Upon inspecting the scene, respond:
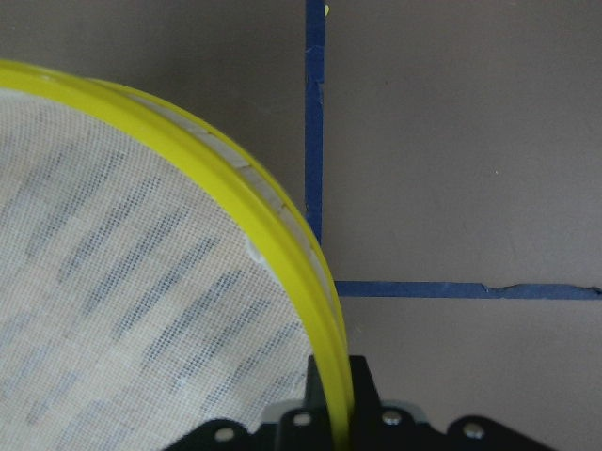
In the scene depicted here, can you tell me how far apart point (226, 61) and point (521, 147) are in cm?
16.9

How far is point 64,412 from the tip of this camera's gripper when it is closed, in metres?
0.102

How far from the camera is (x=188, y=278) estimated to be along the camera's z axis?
151 mm

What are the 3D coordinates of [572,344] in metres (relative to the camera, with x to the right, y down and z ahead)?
(0.169, 0.075, 0.274)

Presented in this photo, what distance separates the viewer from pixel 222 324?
15.4 centimetres

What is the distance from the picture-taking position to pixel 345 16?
0.227 m

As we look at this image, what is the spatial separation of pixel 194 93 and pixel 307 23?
0.232ft

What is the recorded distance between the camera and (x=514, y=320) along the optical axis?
27.1 centimetres

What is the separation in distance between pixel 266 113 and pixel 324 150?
0.038 metres

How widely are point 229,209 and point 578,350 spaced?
0.869ft

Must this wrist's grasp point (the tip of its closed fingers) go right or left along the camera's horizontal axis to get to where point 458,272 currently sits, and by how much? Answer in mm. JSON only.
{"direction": "right", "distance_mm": 82}

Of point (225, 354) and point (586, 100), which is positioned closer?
point (225, 354)

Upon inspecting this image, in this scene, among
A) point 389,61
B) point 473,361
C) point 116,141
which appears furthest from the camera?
point 473,361

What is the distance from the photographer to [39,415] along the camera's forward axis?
0.163 metres

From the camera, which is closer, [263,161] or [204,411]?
[204,411]

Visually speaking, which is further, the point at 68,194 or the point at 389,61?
the point at 389,61

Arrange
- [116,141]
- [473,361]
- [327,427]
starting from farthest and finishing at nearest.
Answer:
[473,361] > [116,141] > [327,427]

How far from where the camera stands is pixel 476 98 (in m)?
0.237

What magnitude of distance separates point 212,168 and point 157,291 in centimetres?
6.2

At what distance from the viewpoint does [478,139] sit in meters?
0.242

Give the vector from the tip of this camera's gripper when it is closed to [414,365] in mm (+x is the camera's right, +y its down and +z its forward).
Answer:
(59, 32, 120)

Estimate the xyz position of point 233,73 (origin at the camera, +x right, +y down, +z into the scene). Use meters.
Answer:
(-0.037, -0.082, 0.236)

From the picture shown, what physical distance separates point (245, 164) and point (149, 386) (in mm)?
91

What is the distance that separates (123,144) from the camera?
5.48 inches

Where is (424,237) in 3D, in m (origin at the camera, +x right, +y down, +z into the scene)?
(0.072, 0.007, 0.258)

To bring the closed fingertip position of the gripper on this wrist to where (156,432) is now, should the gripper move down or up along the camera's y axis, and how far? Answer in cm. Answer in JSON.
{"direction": "down", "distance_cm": 1.9}

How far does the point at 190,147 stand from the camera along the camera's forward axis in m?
0.113
